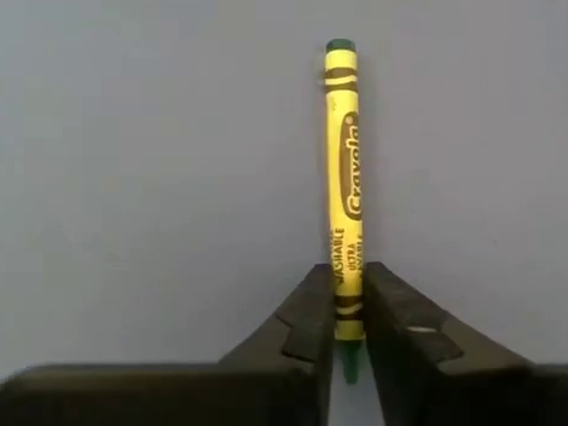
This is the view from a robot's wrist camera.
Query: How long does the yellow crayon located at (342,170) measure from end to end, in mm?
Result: 85 mm
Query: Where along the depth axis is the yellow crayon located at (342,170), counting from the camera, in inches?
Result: 3.7 in
